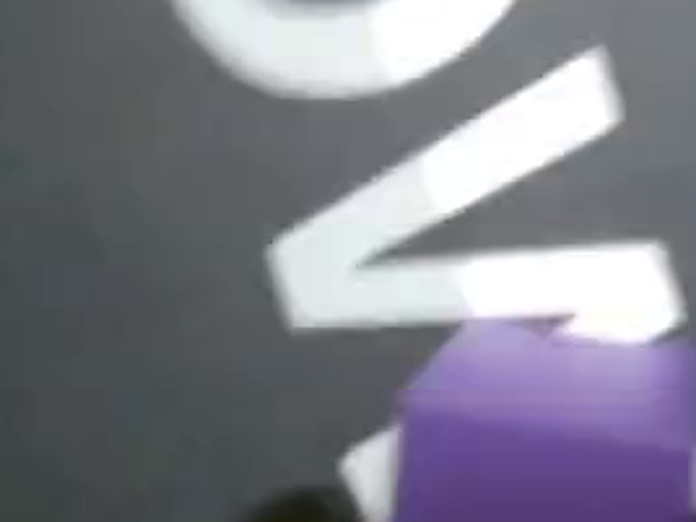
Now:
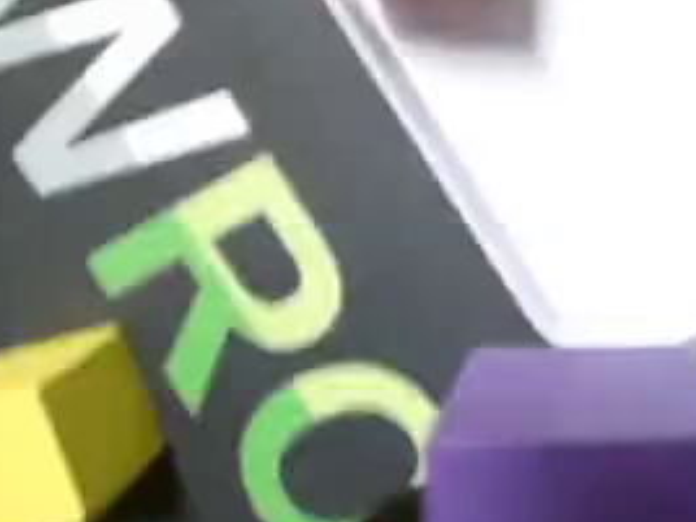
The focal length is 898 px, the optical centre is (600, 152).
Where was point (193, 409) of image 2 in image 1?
out of view
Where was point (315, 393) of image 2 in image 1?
out of view
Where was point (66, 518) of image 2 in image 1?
out of view
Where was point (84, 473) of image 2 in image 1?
out of view
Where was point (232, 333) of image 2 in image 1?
out of view
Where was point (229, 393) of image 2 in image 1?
out of view
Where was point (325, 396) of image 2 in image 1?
out of view
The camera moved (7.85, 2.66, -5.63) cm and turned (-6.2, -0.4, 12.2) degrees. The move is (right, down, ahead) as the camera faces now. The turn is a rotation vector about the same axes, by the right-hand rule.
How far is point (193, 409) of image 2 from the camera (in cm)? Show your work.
Match in image 1: out of view, so can't triangulate
Depth ≈ 16.3 cm
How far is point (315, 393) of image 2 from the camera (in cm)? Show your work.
Match in image 1: out of view, so can't triangulate
Depth ≈ 16.2 cm
